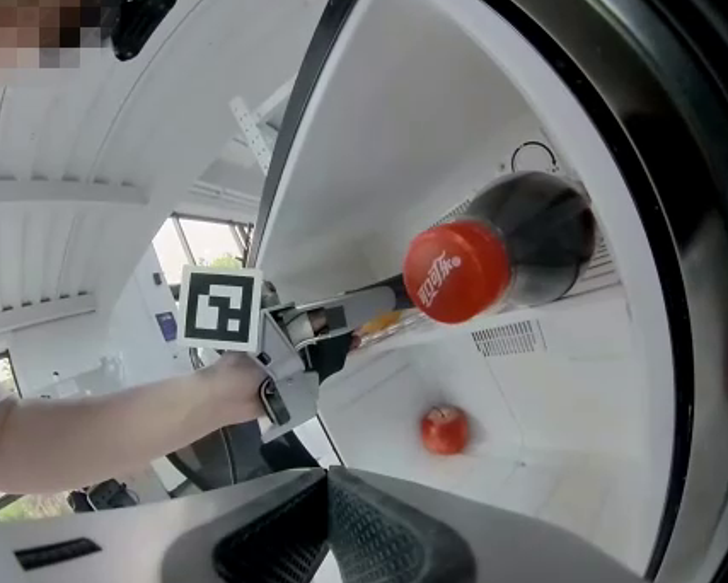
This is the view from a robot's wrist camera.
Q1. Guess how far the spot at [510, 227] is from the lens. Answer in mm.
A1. Around 85 mm.

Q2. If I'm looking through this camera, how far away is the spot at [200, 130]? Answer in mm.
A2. Depth: 1493 mm.

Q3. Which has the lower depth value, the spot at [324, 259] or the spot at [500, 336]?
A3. The spot at [500, 336], by the look of it.

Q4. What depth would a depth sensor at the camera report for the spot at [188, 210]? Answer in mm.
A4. I'd estimate 4490 mm.

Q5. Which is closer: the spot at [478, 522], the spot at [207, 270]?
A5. Should be the spot at [478, 522].

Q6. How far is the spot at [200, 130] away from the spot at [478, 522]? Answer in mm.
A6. About 2208 mm.

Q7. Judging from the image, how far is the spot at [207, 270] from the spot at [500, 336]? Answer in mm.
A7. They're about 338 mm apart.

